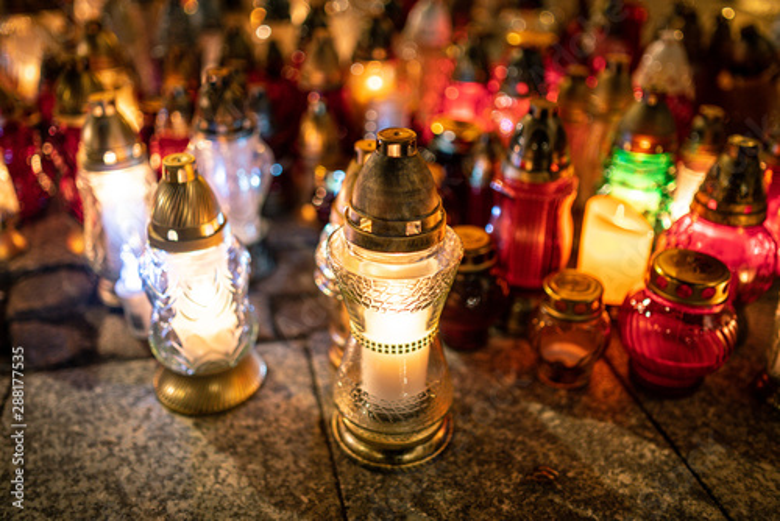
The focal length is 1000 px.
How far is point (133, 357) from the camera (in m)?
1.00
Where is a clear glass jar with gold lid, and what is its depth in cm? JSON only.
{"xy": [570, 329], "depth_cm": 92.9}
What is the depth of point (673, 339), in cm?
89.9
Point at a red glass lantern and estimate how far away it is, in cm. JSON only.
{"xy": [679, 322], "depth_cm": 88.7}
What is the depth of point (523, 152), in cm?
93.6
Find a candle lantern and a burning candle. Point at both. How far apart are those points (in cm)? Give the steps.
Candle lantern: at (393, 309), depth: about 79.2 cm
Burning candle: at (613, 247), depth: about 99.8 cm
Offset across the image: about 22.6 cm
Depth offset = 99.8 - 79.2 = 20.6 cm
Total distance = sqrt(offset across the image^2 + depth offset^2) = sqrt(22.6^2 + 20.6^2) = 30.6 cm
